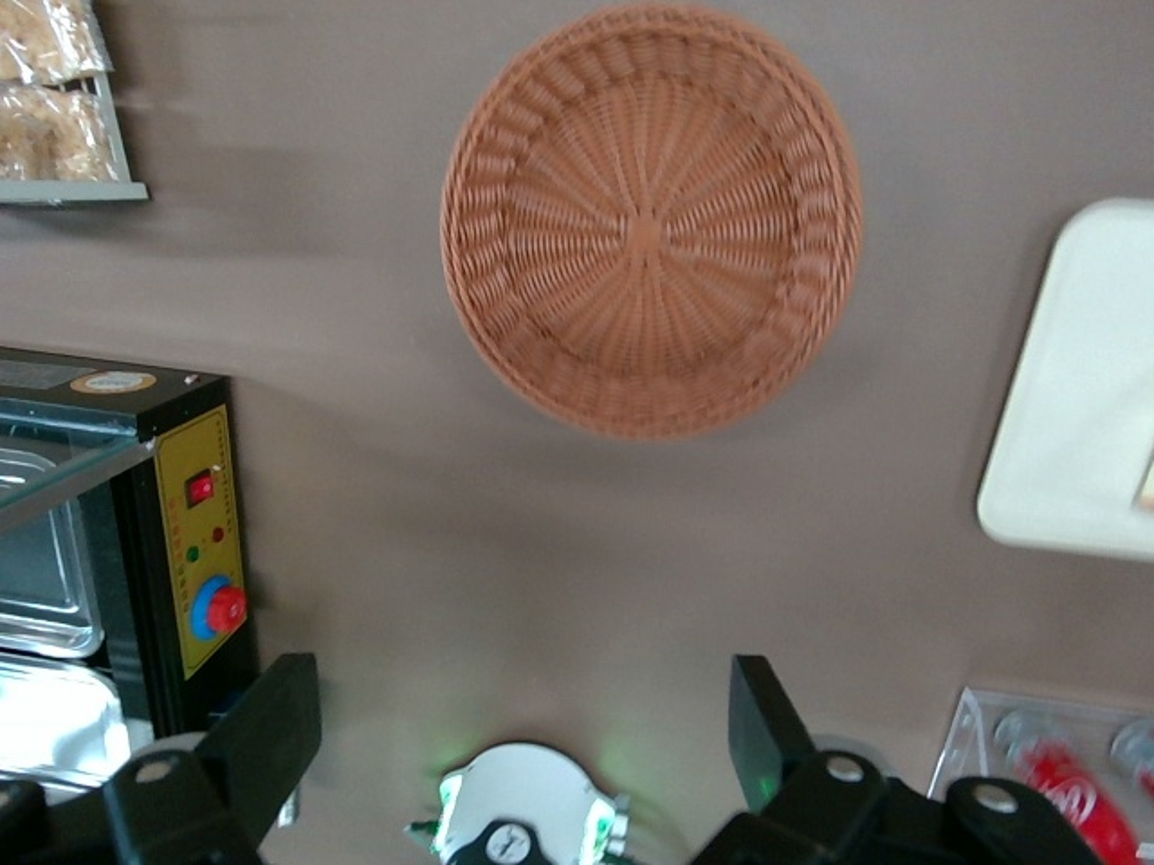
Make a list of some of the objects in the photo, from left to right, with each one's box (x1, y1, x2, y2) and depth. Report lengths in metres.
clear packaged bread: [0, 85, 123, 182], 0.524 m
metal tray: [0, 447, 103, 658], 0.603 m
metal tray: [0, 656, 130, 789], 0.640 m
gray rack: [0, 74, 150, 205], 0.524 m
black toaster oven: [0, 350, 258, 798], 0.569 m
brown wicker basket: [442, 4, 862, 438], 0.530 m
white cutting board: [977, 200, 1154, 560], 0.551 m
red soda bottle: [995, 710, 1141, 865], 0.589 m

